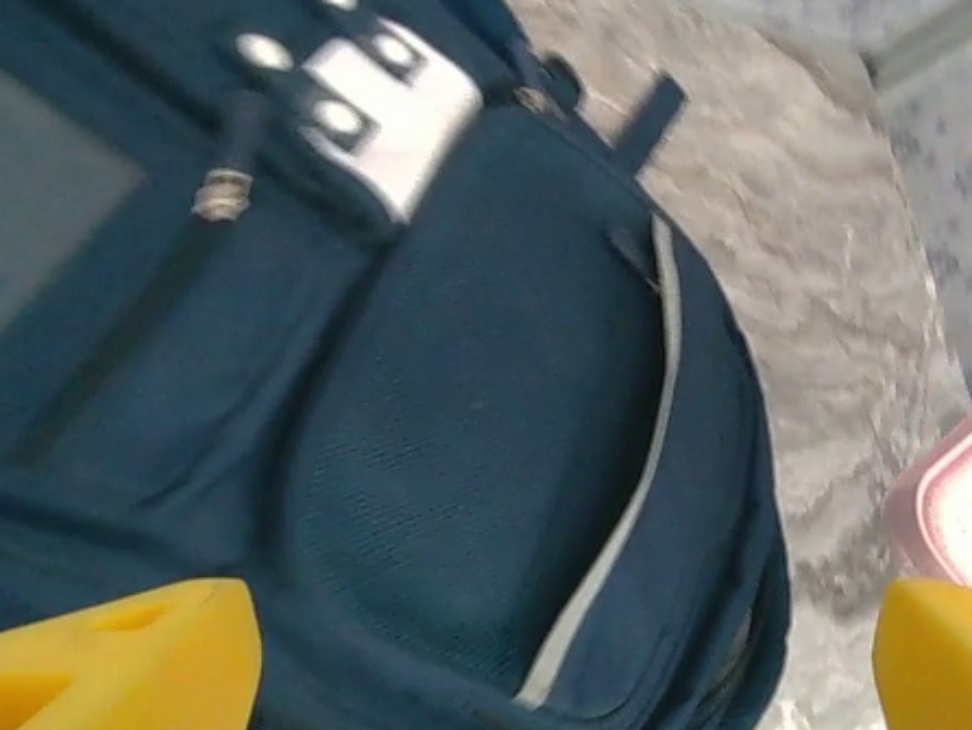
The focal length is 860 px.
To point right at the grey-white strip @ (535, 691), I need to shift 0.8 centimeters to the left and 15.0 centimeters down.
